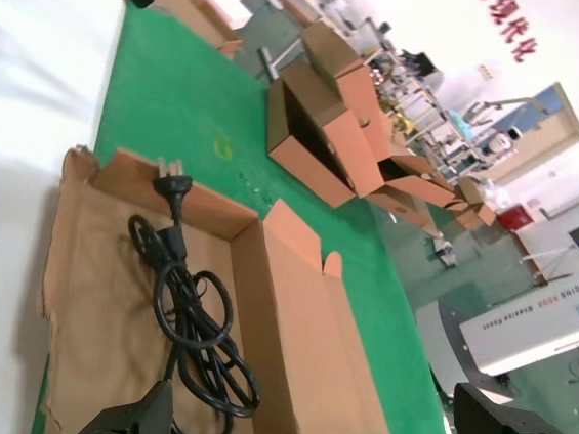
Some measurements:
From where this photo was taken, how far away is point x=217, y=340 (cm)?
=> 30.3
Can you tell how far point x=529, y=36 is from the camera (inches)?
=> 194.5
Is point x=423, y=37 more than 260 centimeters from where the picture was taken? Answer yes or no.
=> yes
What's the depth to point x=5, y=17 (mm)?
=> 435
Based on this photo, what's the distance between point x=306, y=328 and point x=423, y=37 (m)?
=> 5.319
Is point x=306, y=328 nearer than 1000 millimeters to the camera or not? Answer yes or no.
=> yes
